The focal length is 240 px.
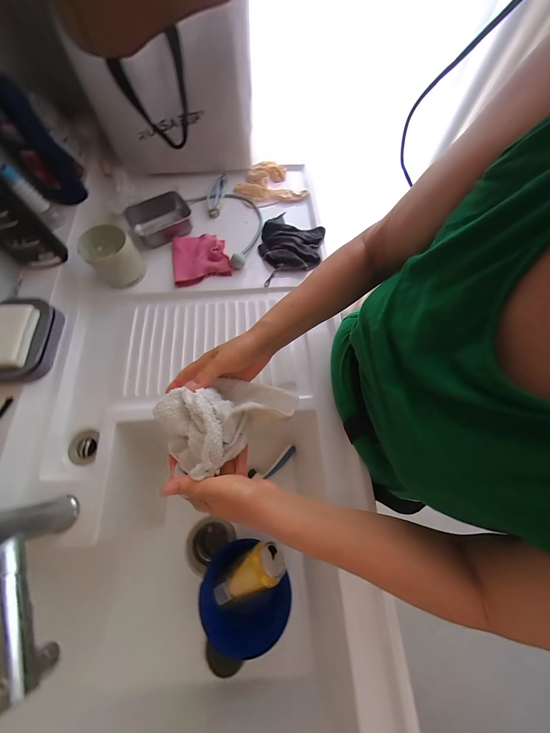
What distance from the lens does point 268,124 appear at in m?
0.650

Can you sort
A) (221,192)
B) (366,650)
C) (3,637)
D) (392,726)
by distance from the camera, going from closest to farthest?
(3,637) < (392,726) < (366,650) < (221,192)

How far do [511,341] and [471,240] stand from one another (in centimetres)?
8.0

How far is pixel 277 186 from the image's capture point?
0.664 m

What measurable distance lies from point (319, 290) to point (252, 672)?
28.30 inches

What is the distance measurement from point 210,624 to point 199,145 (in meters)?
1.082

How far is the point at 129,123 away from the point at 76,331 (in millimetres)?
454

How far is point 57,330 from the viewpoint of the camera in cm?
45.5

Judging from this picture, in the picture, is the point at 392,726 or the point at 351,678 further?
the point at 351,678

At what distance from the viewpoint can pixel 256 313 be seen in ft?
1.820

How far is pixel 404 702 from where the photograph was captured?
0.418 meters

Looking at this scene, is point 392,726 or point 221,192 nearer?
point 392,726

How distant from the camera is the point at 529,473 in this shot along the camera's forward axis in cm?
15.0

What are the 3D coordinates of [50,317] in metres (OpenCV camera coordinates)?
(-0.409, -0.089, 0.445)

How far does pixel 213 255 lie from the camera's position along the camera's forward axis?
53.8 centimetres

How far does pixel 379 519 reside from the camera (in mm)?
287

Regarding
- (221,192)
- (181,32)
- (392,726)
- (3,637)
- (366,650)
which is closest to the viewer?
(3,637)

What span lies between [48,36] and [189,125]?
251mm

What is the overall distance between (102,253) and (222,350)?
41.8cm

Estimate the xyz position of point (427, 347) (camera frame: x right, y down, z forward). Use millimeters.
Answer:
(132, -16, 211)

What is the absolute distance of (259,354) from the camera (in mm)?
345

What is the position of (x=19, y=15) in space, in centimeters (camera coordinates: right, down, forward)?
(-46.3, -63.7, 44.3)

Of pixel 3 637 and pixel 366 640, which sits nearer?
pixel 3 637
